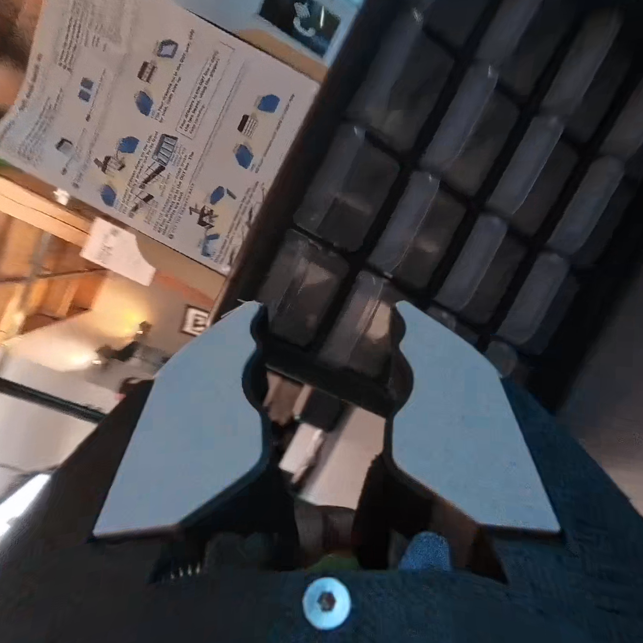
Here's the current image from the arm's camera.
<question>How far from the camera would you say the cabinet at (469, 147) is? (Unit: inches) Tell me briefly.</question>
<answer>Looking through the camera, the cabinet at (469, 147) is about 8.5 inches away.</answer>
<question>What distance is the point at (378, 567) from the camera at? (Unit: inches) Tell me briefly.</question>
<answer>Relative to the camera, the point at (378, 567) sits at a depth of 5.8 inches.</answer>
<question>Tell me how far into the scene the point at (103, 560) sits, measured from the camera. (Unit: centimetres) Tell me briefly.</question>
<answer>From the viewpoint of this photo, the point at (103, 560) is 5.7 centimetres away.</answer>
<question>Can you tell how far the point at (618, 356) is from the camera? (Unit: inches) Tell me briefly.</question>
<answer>Looking through the camera, the point at (618, 356) is about 8.7 inches away.</answer>
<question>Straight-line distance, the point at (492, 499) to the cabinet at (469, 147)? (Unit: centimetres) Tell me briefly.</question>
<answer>The cabinet at (469, 147) lies at a distance from the point at (492, 499) of about 20.4 centimetres.</answer>
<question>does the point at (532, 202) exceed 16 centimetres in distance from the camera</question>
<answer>yes</answer>
